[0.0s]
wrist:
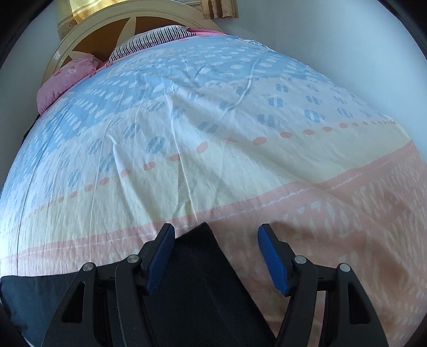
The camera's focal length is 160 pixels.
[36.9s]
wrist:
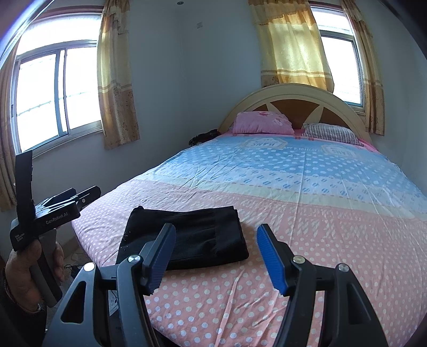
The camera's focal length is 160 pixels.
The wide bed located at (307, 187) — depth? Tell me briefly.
About 51.8 cm.
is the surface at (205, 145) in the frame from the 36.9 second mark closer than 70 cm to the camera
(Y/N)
N
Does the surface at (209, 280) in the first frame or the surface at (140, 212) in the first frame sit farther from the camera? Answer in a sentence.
The surface at (140, 212) in the first frame lies farther out.
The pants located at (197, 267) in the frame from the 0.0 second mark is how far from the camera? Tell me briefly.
Roughly 10.3 cm.
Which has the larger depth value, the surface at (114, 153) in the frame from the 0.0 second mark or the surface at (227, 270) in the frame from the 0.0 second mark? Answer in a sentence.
The surface at (114, 153) in the frame from the 0.0 second mark lies farther out.
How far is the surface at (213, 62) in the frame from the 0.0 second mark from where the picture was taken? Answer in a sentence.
Its depth is about 31.3 cm.
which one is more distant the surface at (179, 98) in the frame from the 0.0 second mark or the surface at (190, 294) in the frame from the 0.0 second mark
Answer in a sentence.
It would be the surface at (179, 98) in the frame from the 0.0 second mark.
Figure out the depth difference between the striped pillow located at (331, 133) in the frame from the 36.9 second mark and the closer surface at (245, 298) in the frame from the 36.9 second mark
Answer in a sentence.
It's 96.0 cm farther away.
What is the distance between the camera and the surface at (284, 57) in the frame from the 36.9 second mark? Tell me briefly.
About 129.7 cm.
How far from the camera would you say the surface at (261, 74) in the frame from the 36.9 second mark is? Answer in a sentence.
I'd say 151.7 cm.
